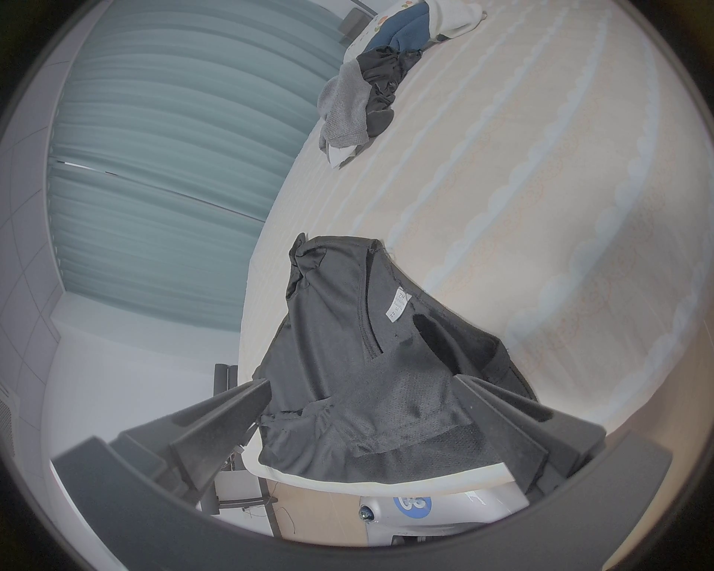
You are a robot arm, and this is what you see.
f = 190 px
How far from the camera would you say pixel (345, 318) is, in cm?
24.3 centimetres
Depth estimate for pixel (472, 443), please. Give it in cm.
9.5 centimetres
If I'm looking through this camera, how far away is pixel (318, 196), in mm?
447 millimetres
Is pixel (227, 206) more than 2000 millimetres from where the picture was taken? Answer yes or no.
No
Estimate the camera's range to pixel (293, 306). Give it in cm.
36.0 centimetres
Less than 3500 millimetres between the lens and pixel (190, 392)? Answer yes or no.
Yes
